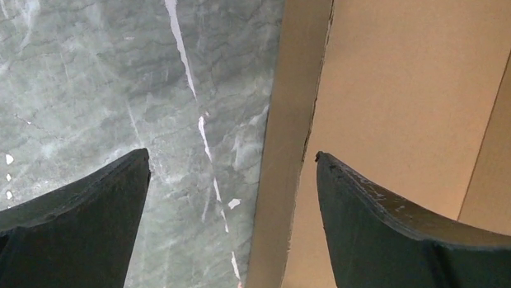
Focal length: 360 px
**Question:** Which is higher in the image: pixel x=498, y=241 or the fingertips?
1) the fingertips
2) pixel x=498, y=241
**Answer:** 1

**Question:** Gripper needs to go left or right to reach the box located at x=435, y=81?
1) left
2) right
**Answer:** 2

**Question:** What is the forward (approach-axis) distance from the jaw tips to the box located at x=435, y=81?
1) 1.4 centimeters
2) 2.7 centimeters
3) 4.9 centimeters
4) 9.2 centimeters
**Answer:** 4

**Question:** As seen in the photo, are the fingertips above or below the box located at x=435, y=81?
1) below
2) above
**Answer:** 1

